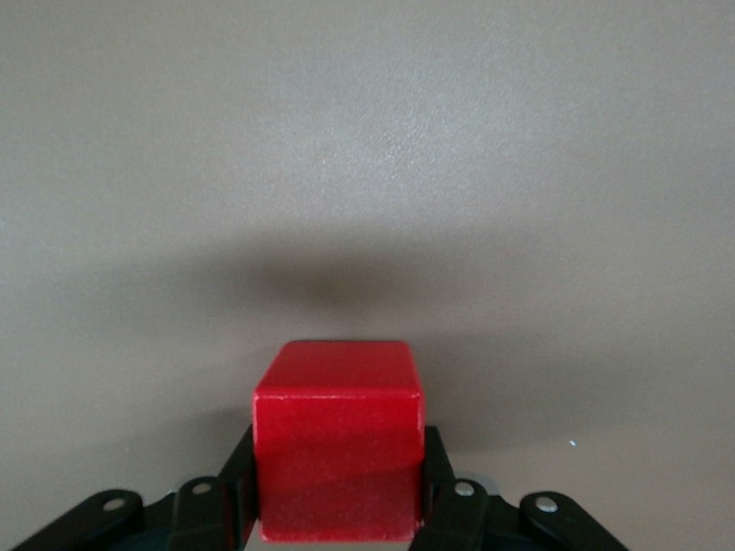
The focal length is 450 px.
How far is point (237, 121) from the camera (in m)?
0.149
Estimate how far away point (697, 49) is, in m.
0.149
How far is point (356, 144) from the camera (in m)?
0.151
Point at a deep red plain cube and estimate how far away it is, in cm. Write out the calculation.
Position in the image: (338, 404)
Edges: (254, 441), (423, 441)
Apparent span = 423 − 254 = 169 px
Real span ≈ 4.8 cm
Distance from the camera = focal length × real span ÷ apparent span = 450 × 4.8 ÷ 169 = 12.8 cm
